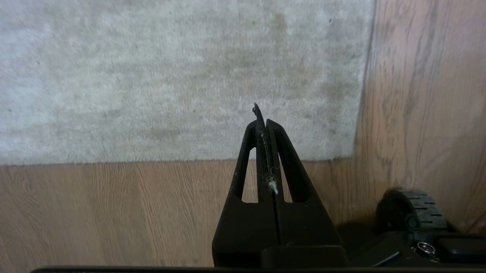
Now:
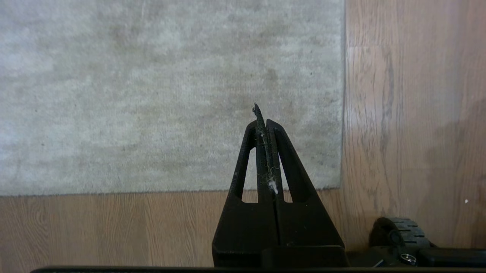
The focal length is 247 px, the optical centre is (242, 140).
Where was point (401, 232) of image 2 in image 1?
[416, 210]
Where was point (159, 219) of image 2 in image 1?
[153, 189]
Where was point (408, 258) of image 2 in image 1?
[426, 248]
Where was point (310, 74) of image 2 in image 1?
[328, 21]
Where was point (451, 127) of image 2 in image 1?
out of view
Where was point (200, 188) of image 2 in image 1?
[196, 158]
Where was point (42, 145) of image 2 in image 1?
[10, 110]
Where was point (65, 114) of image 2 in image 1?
[28, 73]
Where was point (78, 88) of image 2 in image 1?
[37, 41]
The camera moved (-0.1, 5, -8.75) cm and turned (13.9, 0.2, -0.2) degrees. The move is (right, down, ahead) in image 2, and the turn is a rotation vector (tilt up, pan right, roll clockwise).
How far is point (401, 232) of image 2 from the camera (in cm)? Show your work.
Match in image 1: (416, 210)
Lens distortion: small
Corrected for the turn = (416, 210) rotated by (-13.9, -0.2, 0.2) degrees = (433, 281)
Shift in y = 281 - 232 = 49 px
Pixels from centre = 281 - 140 = 141 px
Depth = (focal length * move down - pixels from centre * move ahead) / shift = (247 * 5 - 141 * (-8.75)) / 49 = (1235 - (-1233.75)) / 49 = 2468.75 / 49 = 50.4 cm
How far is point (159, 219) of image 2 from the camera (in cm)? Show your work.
Match in image 1: (153, 189)
Lens distortion: small
Corrected for the turn = (153, 189) rotated by (-13.9, -0.2, 0.2) degrees = (144, 256)
Shift in y = 256 - 219 = 37 px
Pixels from centre = 256 - 140 = 116 px
Depth = (focal length * move down - pixels from centre * move ahead) / shift = (247 * 5 - 116 * (-8.75)) / 37 = (1235 - (-1015)) / 37 = 2250 / 37 = 60.8 cm
